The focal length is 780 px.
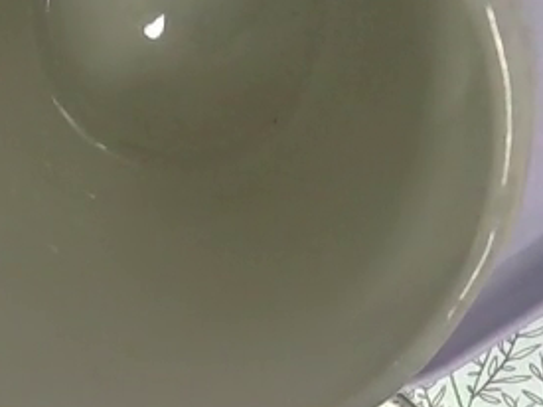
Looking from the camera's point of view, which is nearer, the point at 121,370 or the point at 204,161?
the point at 121,370

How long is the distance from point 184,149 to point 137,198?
0.014 metres

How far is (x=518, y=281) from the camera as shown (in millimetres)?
175

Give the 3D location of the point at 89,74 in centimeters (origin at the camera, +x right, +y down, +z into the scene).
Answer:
(-3.1, -2.2, 13.4)

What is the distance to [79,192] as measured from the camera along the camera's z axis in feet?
0.415

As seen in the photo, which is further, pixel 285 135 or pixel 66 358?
pixel 285 135

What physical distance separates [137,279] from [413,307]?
0.045m

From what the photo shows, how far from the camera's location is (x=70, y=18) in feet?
0.427

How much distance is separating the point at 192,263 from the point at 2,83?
1.62 inches

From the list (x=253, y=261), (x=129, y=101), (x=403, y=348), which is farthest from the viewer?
(x=129, y=101)

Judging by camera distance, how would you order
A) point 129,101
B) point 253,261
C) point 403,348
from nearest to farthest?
point 403,348, point 253,261, point 129,101

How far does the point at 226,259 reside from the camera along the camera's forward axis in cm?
11.6

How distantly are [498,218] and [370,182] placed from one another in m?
0.028

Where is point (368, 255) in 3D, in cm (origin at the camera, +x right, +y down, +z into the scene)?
(1.2, 0.7, 9.9)

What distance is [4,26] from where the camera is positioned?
0.391 ft

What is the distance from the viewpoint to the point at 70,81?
134mm

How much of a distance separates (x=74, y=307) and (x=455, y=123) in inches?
2.17

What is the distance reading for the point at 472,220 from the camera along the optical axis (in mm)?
82

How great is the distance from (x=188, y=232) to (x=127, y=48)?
0.113ft

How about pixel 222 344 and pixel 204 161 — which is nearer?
pixel 222 344

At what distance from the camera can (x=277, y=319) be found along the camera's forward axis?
0.334ft

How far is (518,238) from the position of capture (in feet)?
0.568

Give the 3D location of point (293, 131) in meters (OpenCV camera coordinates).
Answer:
(0.003, -0.012, 0.133)
